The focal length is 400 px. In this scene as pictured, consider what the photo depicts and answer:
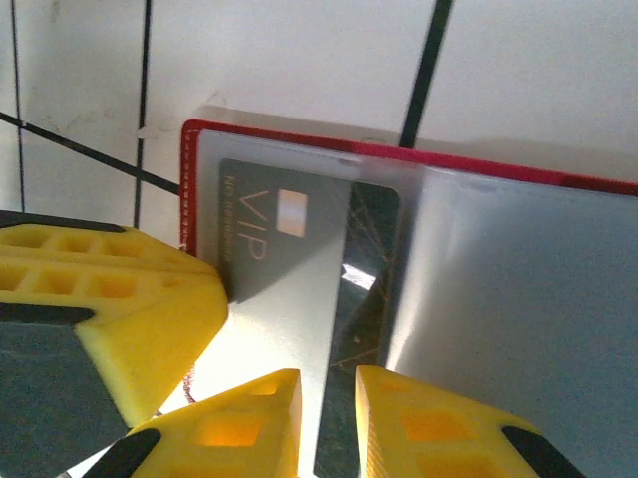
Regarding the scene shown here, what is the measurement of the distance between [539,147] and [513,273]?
2.5 cm

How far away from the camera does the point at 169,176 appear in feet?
0.450

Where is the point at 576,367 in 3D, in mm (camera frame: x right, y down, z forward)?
(47, 23, 72)

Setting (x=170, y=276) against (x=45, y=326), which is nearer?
(x=45, y=326)

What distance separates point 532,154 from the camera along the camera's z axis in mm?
76

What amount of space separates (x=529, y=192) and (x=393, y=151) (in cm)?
2.9

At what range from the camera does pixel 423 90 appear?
85 mm

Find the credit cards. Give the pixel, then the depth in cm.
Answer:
(299,288), 10.4 cm

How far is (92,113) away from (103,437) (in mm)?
124

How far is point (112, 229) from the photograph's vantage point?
11.9 cm

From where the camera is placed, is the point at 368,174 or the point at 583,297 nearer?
the point at 583,297

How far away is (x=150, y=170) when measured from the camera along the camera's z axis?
0.469 ft

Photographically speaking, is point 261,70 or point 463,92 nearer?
point 463,92

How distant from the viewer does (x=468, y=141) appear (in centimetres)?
8.2

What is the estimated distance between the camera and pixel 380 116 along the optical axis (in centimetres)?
9.2

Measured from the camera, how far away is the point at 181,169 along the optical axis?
0.409 feet

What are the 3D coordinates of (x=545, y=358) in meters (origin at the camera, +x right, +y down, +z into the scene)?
(0.043, 0.022, 0.074)

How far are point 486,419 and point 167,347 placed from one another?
0.074 metres
